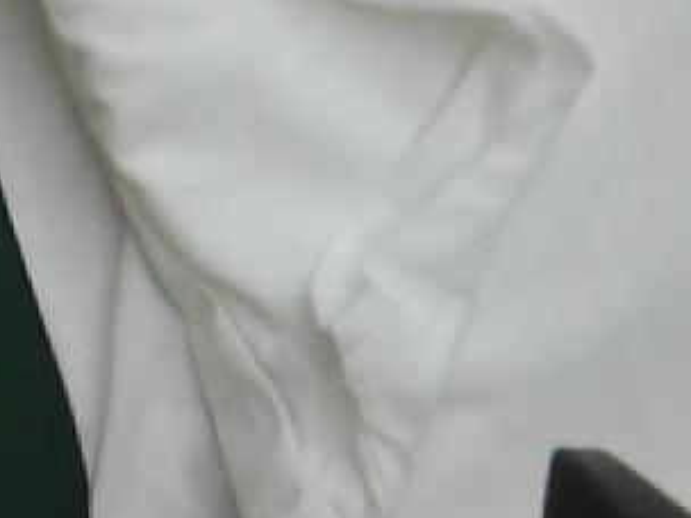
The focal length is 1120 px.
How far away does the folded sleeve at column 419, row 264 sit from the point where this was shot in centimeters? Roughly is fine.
29 centimetres.

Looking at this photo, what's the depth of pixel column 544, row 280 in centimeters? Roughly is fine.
29 centimetres.

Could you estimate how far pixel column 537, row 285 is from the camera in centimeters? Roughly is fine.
29 centimetres.

